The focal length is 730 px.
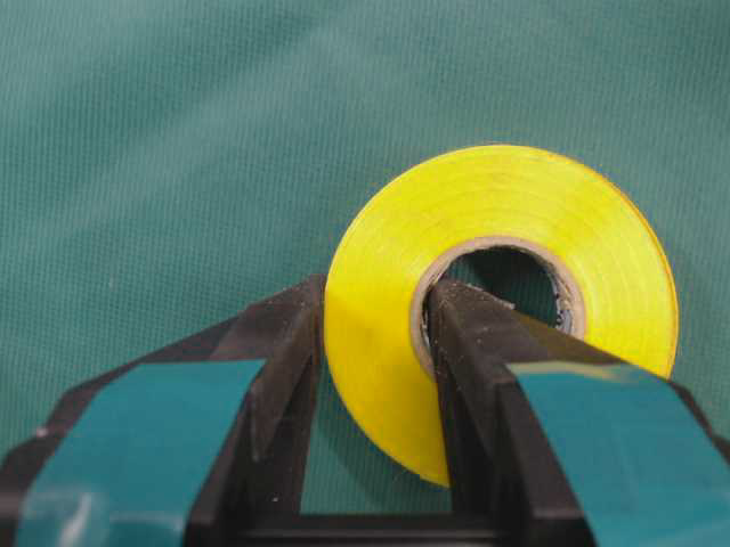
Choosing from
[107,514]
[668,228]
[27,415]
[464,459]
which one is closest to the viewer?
[107,514]

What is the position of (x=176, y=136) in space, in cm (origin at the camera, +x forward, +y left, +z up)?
(16.7, 4.1, 3.1)

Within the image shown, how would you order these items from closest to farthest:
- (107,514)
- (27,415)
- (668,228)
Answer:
1. (107,514)
2. (668,228)
3. (27,415)

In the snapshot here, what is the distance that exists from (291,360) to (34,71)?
4.03 inches

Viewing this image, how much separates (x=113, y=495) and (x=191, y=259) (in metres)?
0.10

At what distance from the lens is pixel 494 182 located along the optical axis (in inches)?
5.57

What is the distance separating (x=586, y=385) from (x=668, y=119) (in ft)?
0.29

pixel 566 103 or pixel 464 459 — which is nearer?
pixel 464 459

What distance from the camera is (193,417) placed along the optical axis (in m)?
0.09

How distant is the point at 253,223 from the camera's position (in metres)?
0.17

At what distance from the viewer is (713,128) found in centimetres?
15.5

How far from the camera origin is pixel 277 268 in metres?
0.17

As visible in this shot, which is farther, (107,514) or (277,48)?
(277,48)

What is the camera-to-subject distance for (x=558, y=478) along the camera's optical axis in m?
0.07

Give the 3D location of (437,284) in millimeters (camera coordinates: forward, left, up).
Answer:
(152, -17, -3)

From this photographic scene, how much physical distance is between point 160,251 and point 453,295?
72 mm

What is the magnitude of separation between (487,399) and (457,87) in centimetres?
8.7

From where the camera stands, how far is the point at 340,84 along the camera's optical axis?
162 millimetres

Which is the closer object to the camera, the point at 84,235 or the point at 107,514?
the point at 107,514

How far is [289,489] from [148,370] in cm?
4.0

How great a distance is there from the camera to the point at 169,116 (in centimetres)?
16.7

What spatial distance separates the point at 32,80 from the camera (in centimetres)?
16.9

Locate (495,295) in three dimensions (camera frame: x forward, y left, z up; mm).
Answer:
(160, -31, -6)
